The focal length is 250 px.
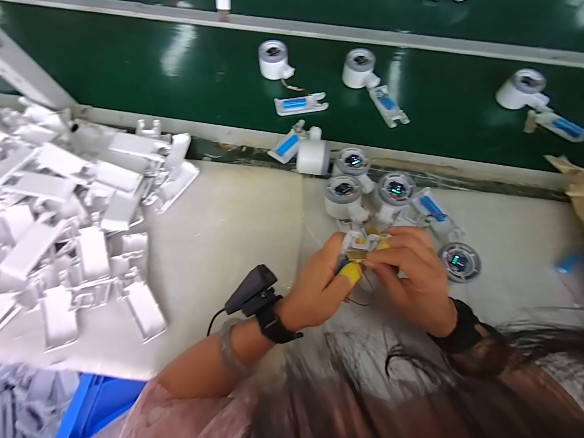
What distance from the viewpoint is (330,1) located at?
0.87m

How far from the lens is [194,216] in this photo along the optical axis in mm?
442

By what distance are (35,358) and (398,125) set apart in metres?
0.71

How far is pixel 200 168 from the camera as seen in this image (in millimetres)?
460

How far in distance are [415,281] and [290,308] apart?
0.466 feet

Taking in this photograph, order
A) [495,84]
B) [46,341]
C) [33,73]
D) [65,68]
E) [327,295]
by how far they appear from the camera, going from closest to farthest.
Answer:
[327,295]
[46,341]
[33,73]
[495,84]
[65,68]

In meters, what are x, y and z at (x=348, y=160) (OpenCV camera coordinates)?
(0.094, -0.098, 0.423)

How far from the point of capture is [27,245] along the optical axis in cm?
37.2

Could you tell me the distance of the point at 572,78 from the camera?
60.6 cm

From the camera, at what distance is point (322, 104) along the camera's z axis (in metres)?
0.53

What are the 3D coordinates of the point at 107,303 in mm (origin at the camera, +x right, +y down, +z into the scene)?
(-275, 127, 374)

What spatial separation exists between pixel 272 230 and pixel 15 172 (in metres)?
0.44

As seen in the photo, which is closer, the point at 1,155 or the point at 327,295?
the point at 327,295

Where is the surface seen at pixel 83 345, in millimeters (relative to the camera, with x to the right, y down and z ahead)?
(-296, 180, 357)

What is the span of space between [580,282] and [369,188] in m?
0.35

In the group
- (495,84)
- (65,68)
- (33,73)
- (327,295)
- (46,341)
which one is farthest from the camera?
(65,68)

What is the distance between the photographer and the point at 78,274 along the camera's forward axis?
0.38m

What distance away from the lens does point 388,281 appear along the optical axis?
291mm

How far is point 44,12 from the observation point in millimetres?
551

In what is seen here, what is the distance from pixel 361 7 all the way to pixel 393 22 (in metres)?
0.13

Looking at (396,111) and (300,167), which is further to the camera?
(396,111)

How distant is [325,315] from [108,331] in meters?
0.32

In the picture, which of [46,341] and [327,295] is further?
[46,341]
